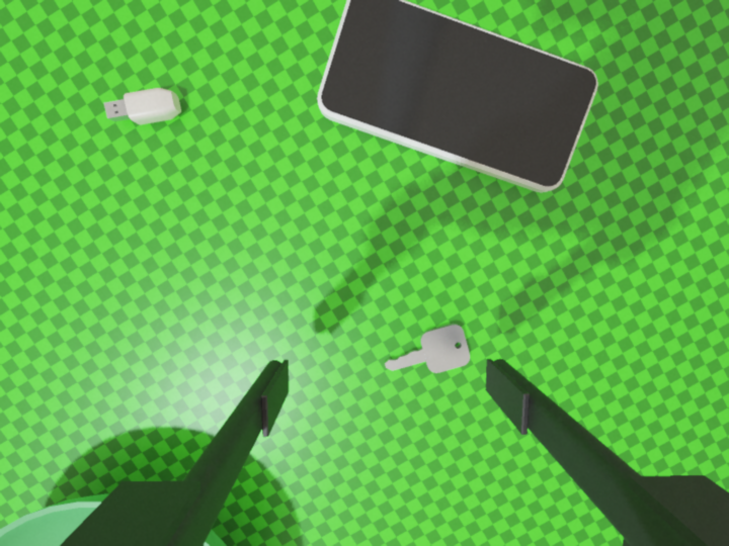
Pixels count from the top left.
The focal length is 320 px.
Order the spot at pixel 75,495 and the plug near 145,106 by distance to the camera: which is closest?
The nearer one is the plug near 145,106.
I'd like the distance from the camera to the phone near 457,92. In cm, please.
I'd say 17.1 cm.
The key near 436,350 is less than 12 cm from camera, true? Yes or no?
no
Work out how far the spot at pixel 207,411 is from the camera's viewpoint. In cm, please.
I'd say 19.3 cm.
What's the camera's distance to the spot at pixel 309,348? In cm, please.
Close to 19.0 cm.
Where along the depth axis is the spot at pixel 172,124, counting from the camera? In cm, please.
17.9 cm from the camera.
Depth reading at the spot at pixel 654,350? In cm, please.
It's roughly 19.2 cm from the lens.
